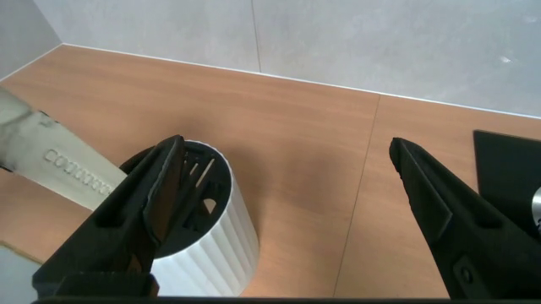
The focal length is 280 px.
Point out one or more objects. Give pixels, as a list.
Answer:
- blade [54, 160]
- holder [221, 228]

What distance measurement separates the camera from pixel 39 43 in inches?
36.63

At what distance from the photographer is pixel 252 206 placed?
52.4 centimetres

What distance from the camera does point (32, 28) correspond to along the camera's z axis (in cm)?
90.6
